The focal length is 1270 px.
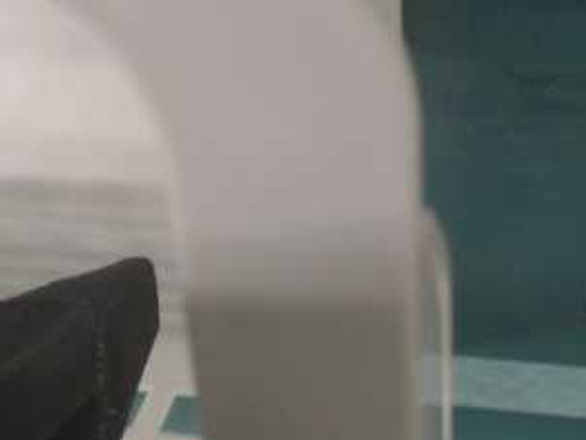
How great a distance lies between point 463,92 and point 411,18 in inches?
0.59

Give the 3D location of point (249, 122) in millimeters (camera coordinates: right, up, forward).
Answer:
(-3, 6, 76)

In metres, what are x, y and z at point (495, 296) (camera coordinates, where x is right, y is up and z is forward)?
(0.035, -0.013, 0.221)

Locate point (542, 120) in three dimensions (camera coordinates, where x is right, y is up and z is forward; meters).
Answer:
(0.040, 0.016, 0.202)

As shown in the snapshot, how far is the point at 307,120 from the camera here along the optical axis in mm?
75

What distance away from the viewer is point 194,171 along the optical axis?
0.079 m

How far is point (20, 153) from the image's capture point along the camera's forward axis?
0.736 ft

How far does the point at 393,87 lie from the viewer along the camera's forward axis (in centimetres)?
7.3

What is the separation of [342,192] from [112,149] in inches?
5.78

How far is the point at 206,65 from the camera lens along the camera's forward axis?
0.075 metres

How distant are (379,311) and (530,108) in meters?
0.126

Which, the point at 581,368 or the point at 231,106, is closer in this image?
the point at 231,106

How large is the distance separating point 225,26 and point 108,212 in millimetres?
156

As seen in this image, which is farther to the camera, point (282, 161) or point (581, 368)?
point (581, 368)

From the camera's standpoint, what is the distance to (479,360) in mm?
229

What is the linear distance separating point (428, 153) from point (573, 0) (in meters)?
0.035

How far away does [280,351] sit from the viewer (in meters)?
0.085

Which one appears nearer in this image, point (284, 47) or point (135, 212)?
point (284, 47)

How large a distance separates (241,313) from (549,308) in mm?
144

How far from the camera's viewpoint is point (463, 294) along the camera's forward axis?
0.223 metres

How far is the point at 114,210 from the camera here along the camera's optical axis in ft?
0.741
